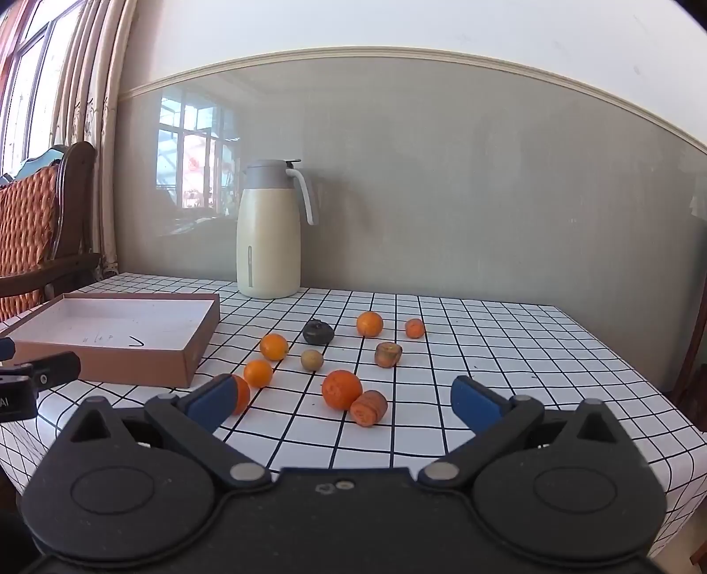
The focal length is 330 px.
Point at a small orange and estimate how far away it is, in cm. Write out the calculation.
Location: (259, 371)
Edges: (244, 368), (271, 378)
Apparent span = √((271 − 244)² + (378 − 368)²) = 29 px
Actual span ≈ 3.1 cm
Depth = focal length × actual span ÷ apparent span = 330 × 3.1 ÷ 29 = 35.3 cm
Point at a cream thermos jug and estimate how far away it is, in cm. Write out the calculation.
Location: (268, 243)
Edges: (266, 298), (285, 161)
Apparent span = √((285 − 266)² + (298 − 161)²) = 138 px
Actual span ≈ 27.1 cm
Depth = focal length × actual span ÷ apparent span = 330 × 27.1 ÷ 138 = 64.8 cm
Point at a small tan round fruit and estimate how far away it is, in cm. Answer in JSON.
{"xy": [313, 359], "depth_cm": 37.7}
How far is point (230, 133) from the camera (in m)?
0.696
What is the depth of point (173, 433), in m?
0.066
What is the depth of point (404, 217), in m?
0.695
